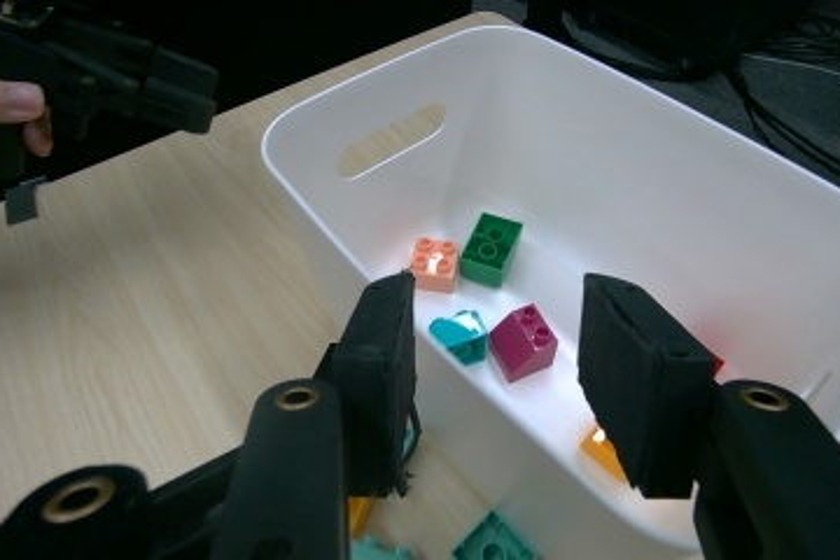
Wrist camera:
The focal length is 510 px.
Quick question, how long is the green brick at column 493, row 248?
5.2 cm.

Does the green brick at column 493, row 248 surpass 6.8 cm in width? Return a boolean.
False

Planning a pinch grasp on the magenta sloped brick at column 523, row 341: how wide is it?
3.8 cm.

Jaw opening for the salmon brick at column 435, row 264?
3.0 cm.

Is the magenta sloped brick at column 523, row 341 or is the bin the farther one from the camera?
The magenta sloped brick.

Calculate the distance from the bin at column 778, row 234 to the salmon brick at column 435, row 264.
20.1 cm.

